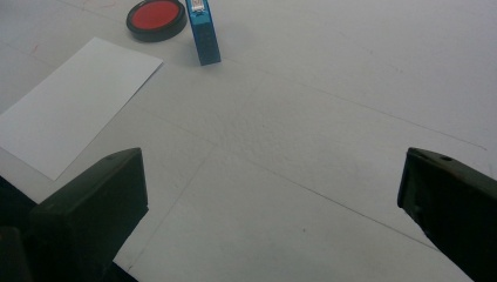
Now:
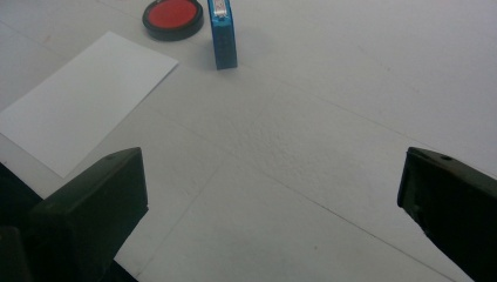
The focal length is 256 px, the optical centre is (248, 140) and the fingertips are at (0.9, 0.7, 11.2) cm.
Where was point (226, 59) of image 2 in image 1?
[209, 54]
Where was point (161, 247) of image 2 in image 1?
[151, 240]
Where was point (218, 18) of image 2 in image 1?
[195, 13]
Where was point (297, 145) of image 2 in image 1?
[282, 131]
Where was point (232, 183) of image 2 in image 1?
[219, 174]
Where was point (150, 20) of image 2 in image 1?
[134, 23]
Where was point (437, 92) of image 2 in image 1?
[421, 71]
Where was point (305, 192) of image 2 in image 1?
[292, 176]
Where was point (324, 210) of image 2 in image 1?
[311, 193]
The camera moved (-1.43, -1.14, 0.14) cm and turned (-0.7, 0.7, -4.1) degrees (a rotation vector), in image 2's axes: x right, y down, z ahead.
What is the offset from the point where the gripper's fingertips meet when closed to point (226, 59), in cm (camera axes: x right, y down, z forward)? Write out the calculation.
Same point in image 1: (209, 54)
Lens distortion: small
Without the rotation = (209, 54) rotated by (0.7, -0.7, 4.1) degrees = (212, 48)
Shift in x = 212 - 226 = -14 px
Pixels from centre = 212 - 248 = -36 px
Depth = (focal length · move right - pixels from centre · move ahead) / shift = (256 · (-1.43) - (-36) · 0.14) / (-14) = (-366.08 - (-5.04)) / (-14) = -361.04 / (-14) = 25.8 cm
Right of the camera = (x - centre x) · depth / focal length = (226 - 248) · 25.8 / 256 = -2.2 cm
Down from the camera = (y - centre y) · depth / focal length = (59 - 140) · 25.8 / 256 = -8.2 cm
From the fingertips = (right, down, depth) - fingertips = (-2.2, -8.2, 25.8) - (0.9, 0.7, 11.2) = (-3.1, -8.9, 14.6) cm
Between the fingers? no
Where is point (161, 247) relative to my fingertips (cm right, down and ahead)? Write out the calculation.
Same point in image 1: (151, 240)
Lens distortion: small
Without the rotation = (151, 240) rotated by (0.7, -0.7, 4.1) degrees = (141, 230)
Shift in x = 141 - 161 = -20 px
Pixels from centre = 141 - 248 = -107 px
Depth = (focal length · move right - pixels from centre · move ahead) / shift = (256 · (-1.43) - (-107) · 0.14) / (-20) = (-366.08 - (-14.98)) / (-20) = -351.1 / (-20) = 17.6 cm
Right of the camera = (x - centre x) · depth / focal length = (161 - 248) · 17.6 / 256 = -6.0 cm
Down from the camera = (y - centre y) · depth / focal length = (247 - 140) · 17.6 / 256 = 7.4 cm
From the fingertips = (right, down, depth) - fingertips = (-6.0, 7.4, 17.6) - (0.9, 0.7, 11.2) = (-6.9, 6.7, 6.4) cm
Between the fingers? no
